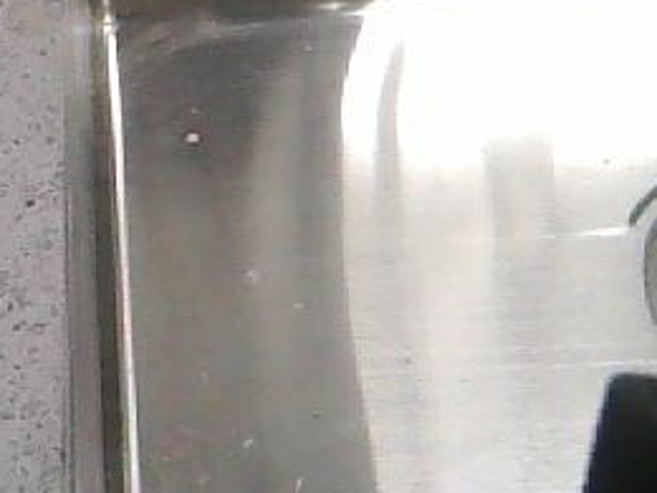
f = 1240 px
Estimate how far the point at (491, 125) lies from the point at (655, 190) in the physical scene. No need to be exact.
7 cm.
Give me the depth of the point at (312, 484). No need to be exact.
49 cm.
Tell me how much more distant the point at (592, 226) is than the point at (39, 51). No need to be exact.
23 cm.
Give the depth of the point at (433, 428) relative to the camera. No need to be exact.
51 cm.
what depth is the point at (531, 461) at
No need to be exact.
51 cm.
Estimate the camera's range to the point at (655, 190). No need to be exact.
58 cm.
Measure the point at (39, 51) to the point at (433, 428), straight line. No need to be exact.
25 cm.
